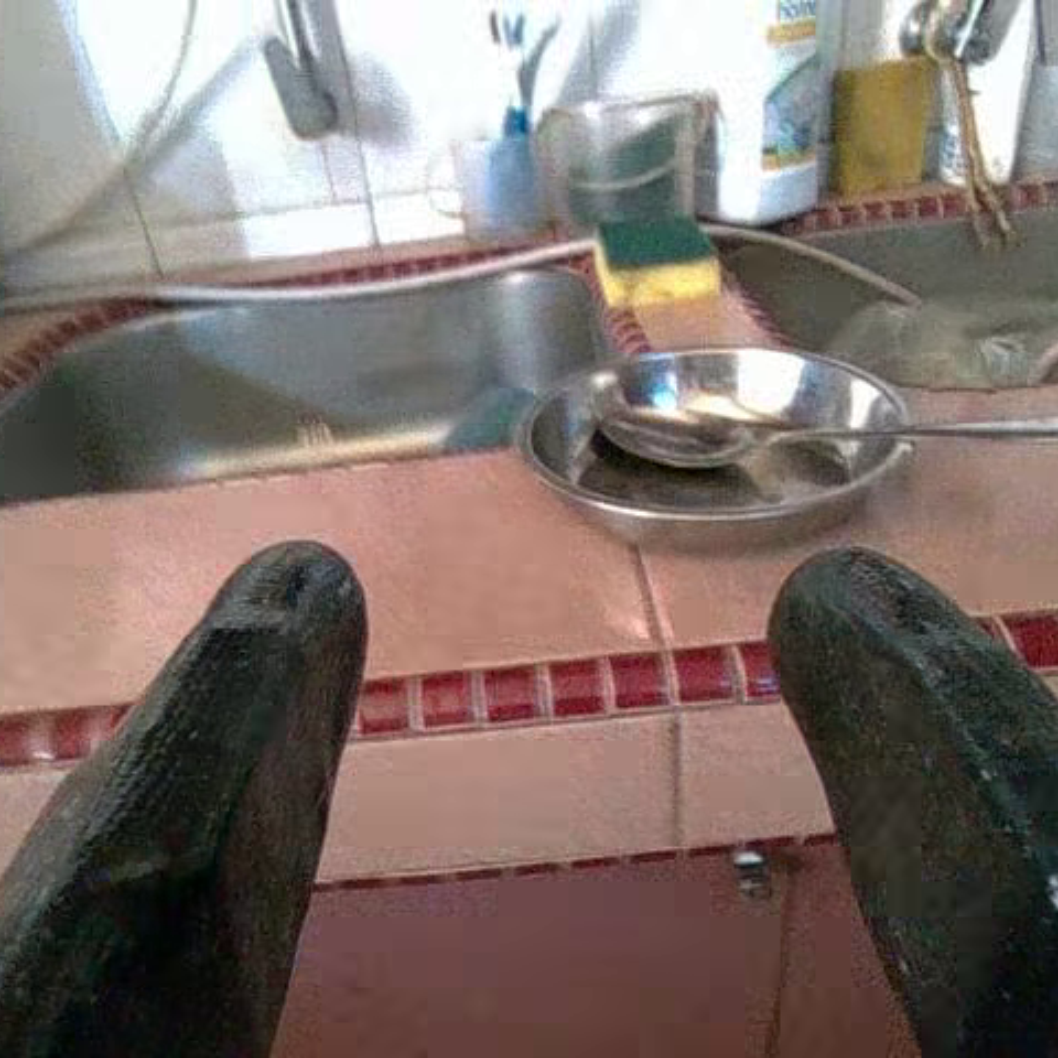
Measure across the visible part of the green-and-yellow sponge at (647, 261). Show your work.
Real span ≈ 7.1 cm
Opposite edges: (595, 266), (714, 255)
Span in pixels = √((714 − 595)² + (266 − 255)²) = 120 px
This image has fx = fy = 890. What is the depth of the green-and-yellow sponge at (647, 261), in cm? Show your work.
Depth = focal length × real span ÷ span in pixels = 890 × 7.1 ÷ 120 = 52.7 cm
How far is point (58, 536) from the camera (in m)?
0.38
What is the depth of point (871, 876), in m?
0.08
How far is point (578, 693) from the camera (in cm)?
26.1
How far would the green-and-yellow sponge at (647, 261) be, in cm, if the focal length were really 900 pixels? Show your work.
Depth = focal length × real span ÷ span in pixels = 900 × 7.1 ÷ 120 = 53.2 cm
